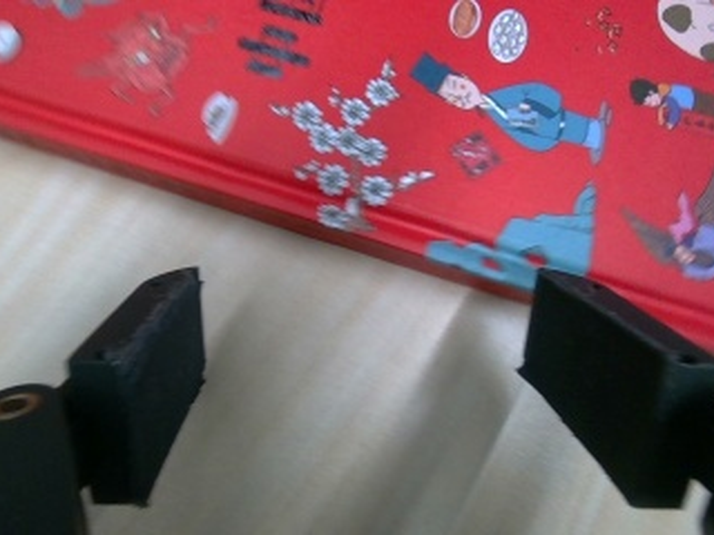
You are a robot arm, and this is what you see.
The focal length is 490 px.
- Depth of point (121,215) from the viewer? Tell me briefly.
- Somewhere near 116mm.
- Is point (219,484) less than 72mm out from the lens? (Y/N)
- N
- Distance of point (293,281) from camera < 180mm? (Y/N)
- Y
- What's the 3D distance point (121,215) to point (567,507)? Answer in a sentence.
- I get 124mm.
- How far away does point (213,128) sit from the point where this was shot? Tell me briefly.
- About 98mm from the camera.
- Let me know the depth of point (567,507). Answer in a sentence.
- It's roughly 109mm from the lens.
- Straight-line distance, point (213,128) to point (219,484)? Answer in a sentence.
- I'd say 76mm.
